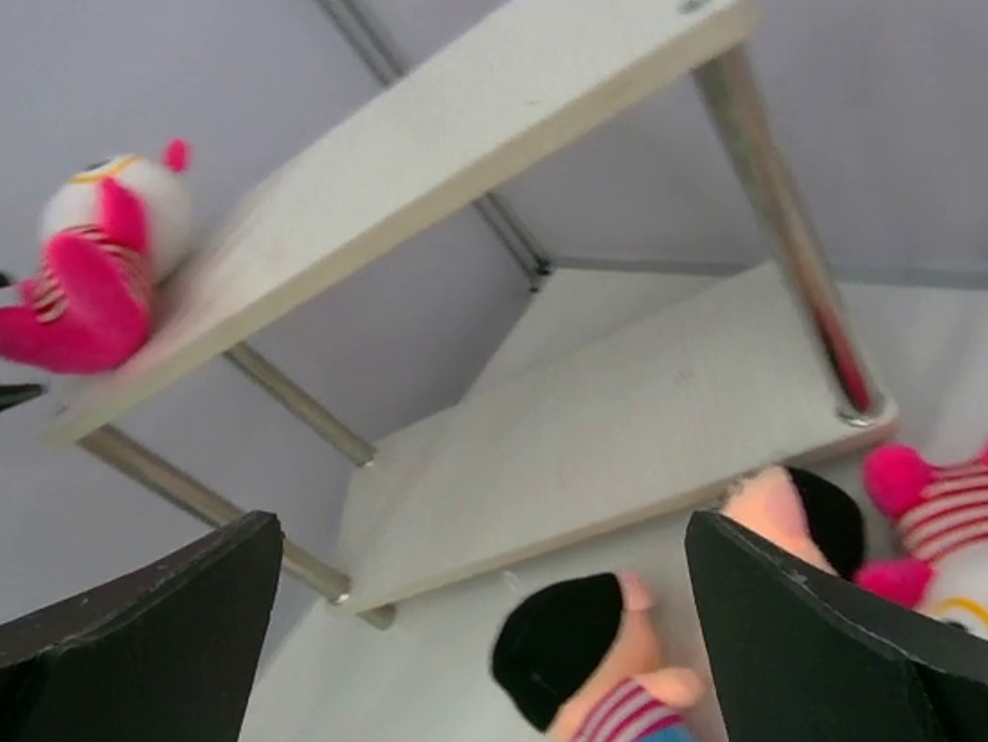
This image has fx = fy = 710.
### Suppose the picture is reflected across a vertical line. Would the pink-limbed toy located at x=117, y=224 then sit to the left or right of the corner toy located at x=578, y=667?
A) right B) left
A

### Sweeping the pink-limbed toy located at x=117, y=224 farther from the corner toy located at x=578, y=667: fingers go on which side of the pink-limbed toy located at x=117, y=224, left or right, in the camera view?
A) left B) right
B

